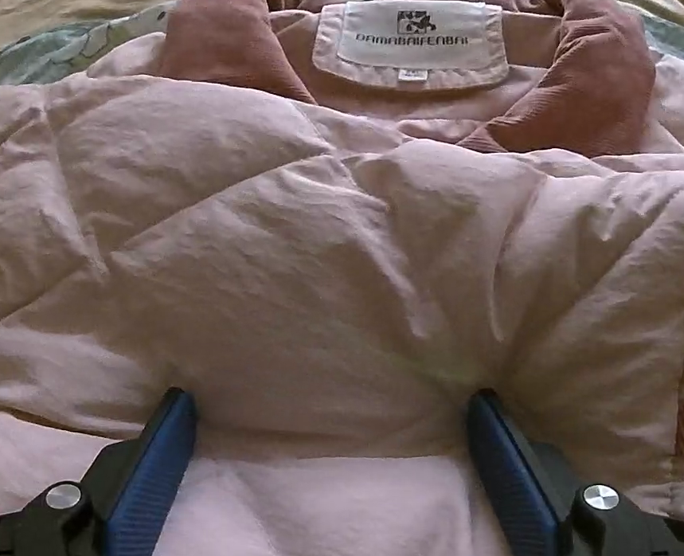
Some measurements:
Estimate the camera's range to the white sewn-in label at (411, 45). In cm, please. Leave out the unit. -> 21
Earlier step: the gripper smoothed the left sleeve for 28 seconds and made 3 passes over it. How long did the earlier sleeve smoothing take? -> 28 seconds
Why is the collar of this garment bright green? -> It isn't green; it's a dusty reddish pink.
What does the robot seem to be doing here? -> It seems to be handling a padded garment laid out flat, perhaps to fold or arrange it.
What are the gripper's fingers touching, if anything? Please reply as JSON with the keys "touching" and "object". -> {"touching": true, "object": "pale pink quilted jacket"}
